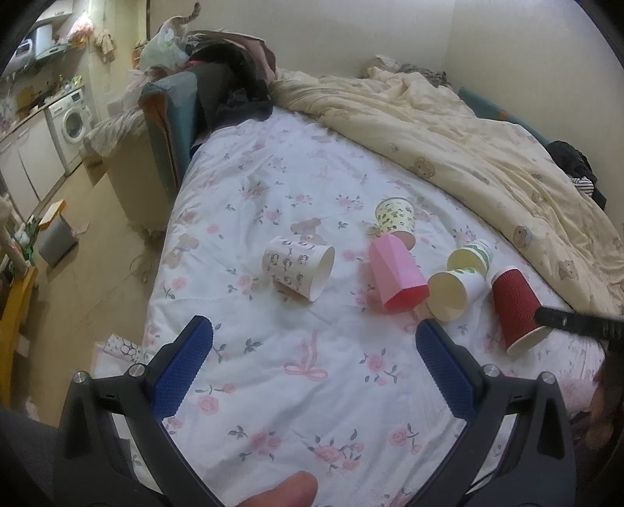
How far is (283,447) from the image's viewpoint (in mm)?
176

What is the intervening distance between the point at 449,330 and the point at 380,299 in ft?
0.372

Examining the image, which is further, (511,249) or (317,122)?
(317,122)

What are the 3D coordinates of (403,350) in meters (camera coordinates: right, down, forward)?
(0.113, 0.126, 0.268)

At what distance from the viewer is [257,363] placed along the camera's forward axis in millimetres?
238

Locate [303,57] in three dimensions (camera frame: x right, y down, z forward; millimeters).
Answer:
(-65, -1224, 1162)

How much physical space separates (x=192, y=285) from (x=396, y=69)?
1.699m

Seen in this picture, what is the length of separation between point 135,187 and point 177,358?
34.30 inches

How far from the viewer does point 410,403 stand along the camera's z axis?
21.9 centimetres

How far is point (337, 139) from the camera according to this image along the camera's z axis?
2.102 feet

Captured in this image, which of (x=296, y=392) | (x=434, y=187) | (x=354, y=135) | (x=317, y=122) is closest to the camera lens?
(x=296, y=392)

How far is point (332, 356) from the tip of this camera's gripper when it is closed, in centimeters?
15.5

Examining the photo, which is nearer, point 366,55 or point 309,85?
point 309,85

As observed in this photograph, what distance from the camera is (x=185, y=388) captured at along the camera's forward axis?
0.245 feet

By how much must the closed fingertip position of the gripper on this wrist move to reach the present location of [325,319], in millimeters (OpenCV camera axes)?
(15, 51, 157)

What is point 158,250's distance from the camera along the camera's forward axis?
879 mm

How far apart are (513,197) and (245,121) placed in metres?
0.812

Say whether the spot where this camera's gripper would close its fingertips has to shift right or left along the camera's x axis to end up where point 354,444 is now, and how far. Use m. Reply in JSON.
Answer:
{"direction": "right", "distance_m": 0.042}

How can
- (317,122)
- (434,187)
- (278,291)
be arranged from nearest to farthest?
(278,291) → (434,187) → (317,122)

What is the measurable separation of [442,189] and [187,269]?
55.2 cm

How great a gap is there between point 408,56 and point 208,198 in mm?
1700

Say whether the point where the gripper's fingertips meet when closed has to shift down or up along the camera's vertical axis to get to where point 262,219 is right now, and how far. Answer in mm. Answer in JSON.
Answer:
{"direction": "up", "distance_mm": 85}

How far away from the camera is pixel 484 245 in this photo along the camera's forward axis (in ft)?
1.079

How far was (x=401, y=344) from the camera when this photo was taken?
27.4 cm

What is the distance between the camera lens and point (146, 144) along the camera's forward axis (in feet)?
1.753

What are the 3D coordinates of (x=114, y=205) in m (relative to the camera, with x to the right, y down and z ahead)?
(-1.198, -0.272, 1.060)

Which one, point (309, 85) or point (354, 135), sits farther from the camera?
point (309, 85)
